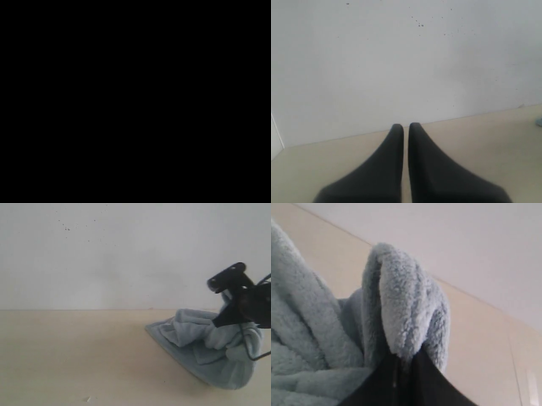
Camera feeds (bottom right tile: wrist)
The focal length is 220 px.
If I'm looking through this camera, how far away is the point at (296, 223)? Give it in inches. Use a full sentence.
Measured from the camera, the point at (296, 223) is 12.6 in away.

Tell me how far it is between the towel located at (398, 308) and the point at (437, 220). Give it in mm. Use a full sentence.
Measured in 3D, the distance from the towel located at (398, 308) to the point at (437, 220) is 288 mm.

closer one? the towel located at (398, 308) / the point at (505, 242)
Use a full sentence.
Weighing the towel located at (398, 308) against the point at (505, 242) for camera distance, the nearer is the towel located at (398, 308).

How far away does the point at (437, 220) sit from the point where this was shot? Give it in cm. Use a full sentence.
The camera sees the point at (437, 220) at a depth of 35.3 cm.

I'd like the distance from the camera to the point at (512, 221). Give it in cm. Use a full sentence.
Looking through the camera, the point at (512, 221) is about 34.4 cm away.

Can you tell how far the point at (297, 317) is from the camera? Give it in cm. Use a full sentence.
Seen from the camera, the point at (297, 317) lies at a depth of 14.7 cm.

